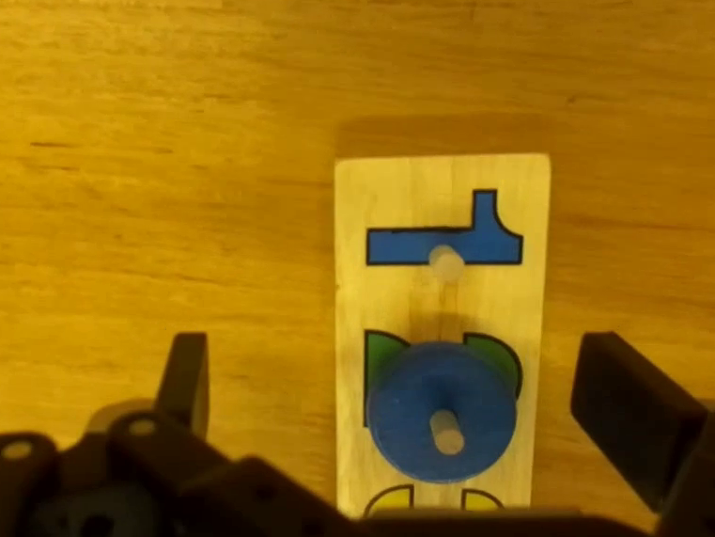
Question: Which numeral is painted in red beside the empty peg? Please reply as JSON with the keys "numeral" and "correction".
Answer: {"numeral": "1", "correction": "The numeral beside the empty peg is blue, not red."}

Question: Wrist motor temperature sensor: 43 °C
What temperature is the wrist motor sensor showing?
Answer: 43 °C

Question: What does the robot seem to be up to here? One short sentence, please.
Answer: It seems to be putting a piece on, or taking one off, a peg toy.

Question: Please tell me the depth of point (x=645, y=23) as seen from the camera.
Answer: 18.2 cm.

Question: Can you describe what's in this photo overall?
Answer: A pale wooden board with painted numerals and upright pegs lies on a warm-toned wood surface. A round blue piece sits over one of the pegs, while the peg by the blue numeral 1 is bare. Dark gripper parts show at the lower left and right.

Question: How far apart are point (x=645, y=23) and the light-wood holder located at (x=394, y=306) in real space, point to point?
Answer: 9.4 cm.

